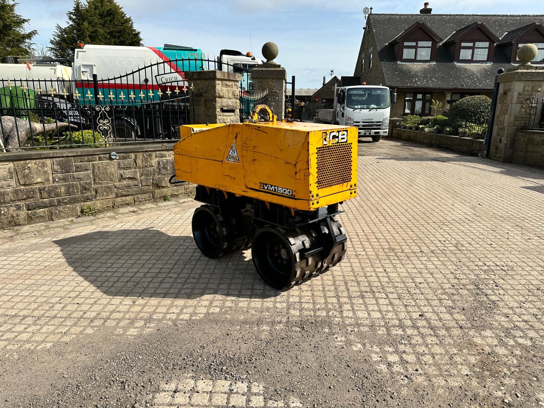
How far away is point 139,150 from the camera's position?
7.58m

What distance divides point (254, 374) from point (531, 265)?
4.24 metres

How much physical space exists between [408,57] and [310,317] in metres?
30.8

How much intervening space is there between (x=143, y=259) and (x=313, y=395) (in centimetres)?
330

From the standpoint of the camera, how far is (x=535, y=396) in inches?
109

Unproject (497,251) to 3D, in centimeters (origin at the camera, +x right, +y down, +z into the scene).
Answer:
(338, 71, 555)

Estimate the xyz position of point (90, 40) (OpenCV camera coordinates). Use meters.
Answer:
(-18.48, -16.66, 37.84)

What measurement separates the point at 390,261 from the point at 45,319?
425 cm

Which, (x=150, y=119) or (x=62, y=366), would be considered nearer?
(x=62, y=366)

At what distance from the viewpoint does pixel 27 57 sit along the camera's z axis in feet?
61.1

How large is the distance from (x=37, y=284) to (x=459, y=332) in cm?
474

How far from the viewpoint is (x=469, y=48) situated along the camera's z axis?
2912 centimetres

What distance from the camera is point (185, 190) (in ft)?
27.9

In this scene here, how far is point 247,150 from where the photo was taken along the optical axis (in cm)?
411

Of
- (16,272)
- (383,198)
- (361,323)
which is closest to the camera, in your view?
(361,323)

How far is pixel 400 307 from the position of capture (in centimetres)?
404

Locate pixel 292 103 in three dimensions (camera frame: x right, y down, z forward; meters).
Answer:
(0.59, -2.93, 10.87)

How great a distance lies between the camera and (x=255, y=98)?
433 inches

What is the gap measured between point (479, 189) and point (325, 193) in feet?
23.8

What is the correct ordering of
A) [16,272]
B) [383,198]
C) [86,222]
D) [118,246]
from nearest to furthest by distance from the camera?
[16,272] → [118,246] → [86,222] → [383,198]

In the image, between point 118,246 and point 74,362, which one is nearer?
point 74,362

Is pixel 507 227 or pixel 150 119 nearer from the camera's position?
pixel 507 227

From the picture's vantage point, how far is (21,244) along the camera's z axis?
5734 millimetres
